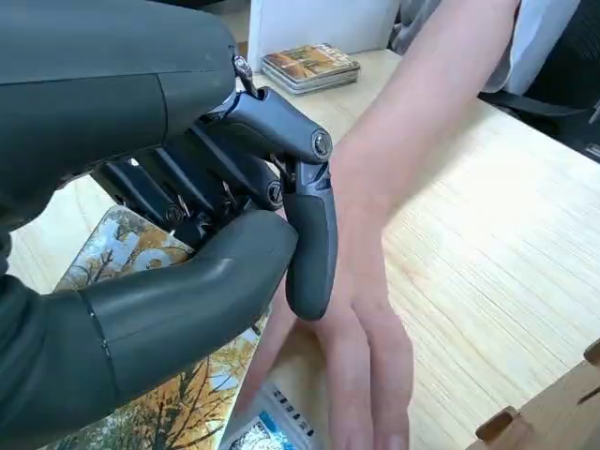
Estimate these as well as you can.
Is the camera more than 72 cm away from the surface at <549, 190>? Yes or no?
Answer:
No.
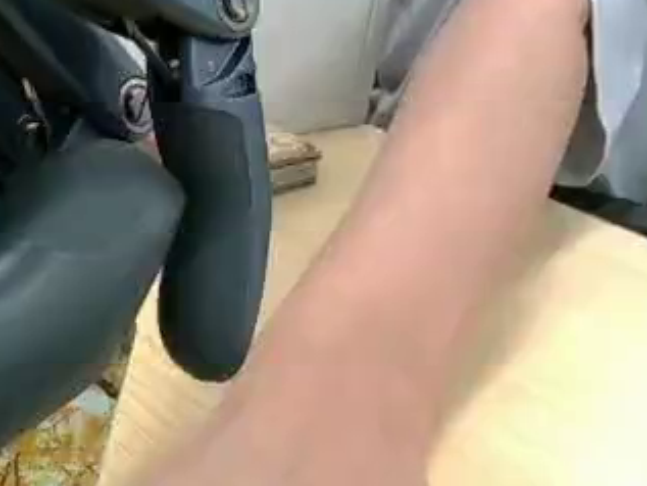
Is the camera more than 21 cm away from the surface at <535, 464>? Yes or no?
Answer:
Yes.
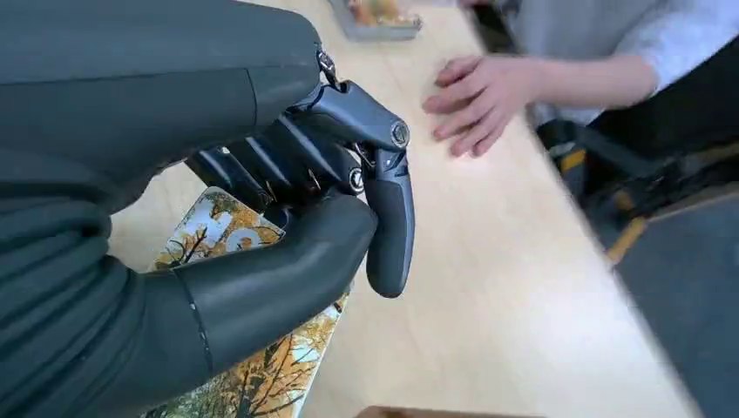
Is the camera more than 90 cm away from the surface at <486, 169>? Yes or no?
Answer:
No.
